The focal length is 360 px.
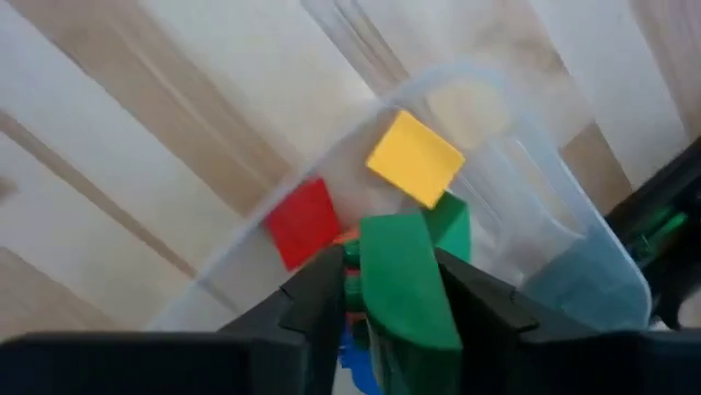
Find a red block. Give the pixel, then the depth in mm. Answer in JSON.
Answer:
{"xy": [301, 221], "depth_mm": 176}

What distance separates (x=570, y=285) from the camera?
0.222 meters

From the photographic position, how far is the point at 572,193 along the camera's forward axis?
0.699ft

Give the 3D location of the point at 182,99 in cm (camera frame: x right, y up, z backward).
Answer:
(-8.0, 4.7, -16.2)

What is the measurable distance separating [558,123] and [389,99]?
0.099 metres

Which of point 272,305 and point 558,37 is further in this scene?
point 558,37

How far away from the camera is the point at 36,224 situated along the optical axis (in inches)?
6.57

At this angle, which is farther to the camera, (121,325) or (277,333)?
(121,325)

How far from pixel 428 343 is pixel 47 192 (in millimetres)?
188

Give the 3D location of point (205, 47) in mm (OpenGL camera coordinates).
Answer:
(-67, 68, -158)

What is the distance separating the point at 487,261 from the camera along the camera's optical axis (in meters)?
0.218

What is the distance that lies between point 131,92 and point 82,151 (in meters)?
0.036

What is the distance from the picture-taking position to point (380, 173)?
6.42 inches

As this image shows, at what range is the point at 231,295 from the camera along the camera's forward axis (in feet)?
0.642

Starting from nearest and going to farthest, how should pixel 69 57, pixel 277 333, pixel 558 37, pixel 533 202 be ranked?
pixel 277 333, pixel 69 57, pixel 558 37, pixel 533 202

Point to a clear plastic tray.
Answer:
(570, 275)

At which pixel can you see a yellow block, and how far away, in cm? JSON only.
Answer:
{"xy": [416, 159], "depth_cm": 16.5}

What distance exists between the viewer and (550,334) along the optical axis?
0.191 ft

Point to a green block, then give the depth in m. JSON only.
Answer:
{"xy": [405, 279], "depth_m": 0.084}

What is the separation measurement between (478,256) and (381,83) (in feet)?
0.384

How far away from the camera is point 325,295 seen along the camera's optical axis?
2.83 inches
